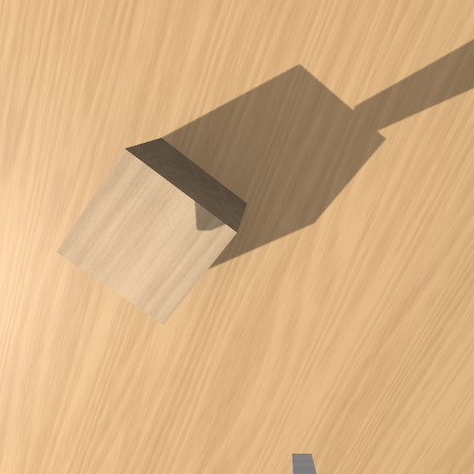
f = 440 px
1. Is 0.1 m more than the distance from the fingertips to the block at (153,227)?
yes
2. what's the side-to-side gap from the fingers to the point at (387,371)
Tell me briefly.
About 0.092 m right, I think.
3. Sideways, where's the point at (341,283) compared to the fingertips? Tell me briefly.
About 0.071 m right, I think.
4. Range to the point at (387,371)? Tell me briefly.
Roughly 0.182 m from the viewpoint.
